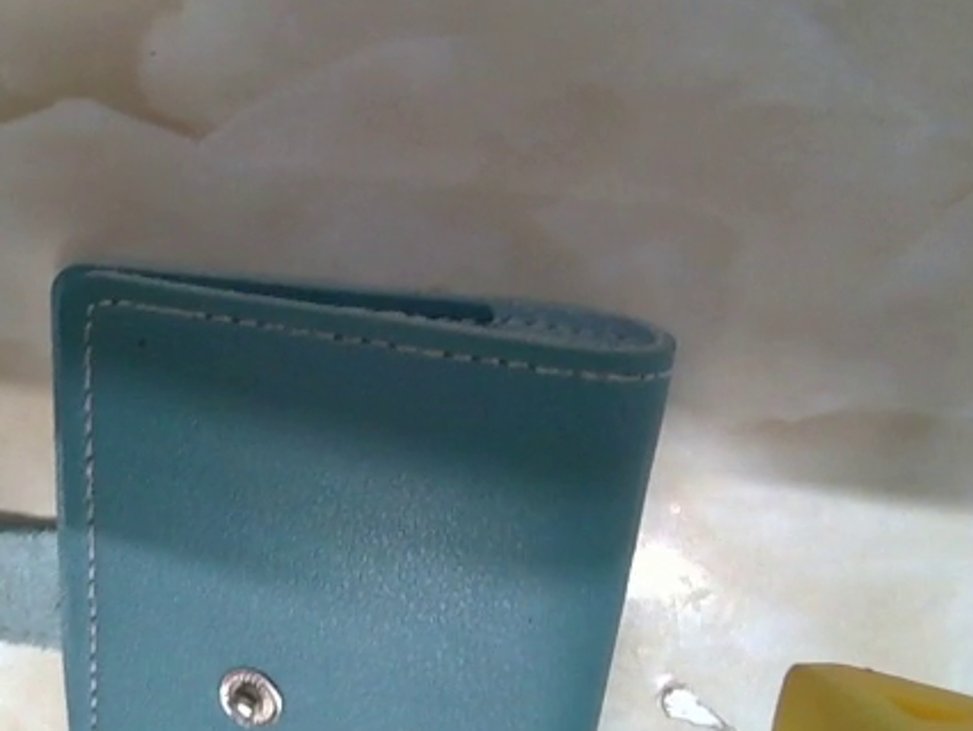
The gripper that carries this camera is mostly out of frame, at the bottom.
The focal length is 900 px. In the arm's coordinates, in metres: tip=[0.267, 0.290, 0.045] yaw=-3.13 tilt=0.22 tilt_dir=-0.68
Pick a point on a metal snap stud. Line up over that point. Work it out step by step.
Metal snap stud: pixel (252, 702)
Going straight down, the gripper lands at: (391, 616)
Offset right in the picture ~ -0.018 m
Offset up in the picture ~ -0.016 m
Picture right, in the arm's axes = (cos(yaw), sin(yaw)) = (cos(-3.13), sin(-3.13)) = (-1.000, -0.012)
Picture up, in the arm's axes = (-sin(yaw), cos(yaw)) = (0.012, -1.000)
Move = offset right * picture right + offset up * picture up = -0.018 * (-1.000, -0.012) + (-0.016) * (0.012, -1.000) = (0.018, 0.016) m
Goal = tip + move = (0.267, 0.290) + (0.018, 0.016) = (0.285, 0.306) m
Length of the move = sqrt(0.018**2 + 0.016**2) = 0.024 m
Lined up to begin with (within 0.02 m)? 0.024 >= 0.02, so no
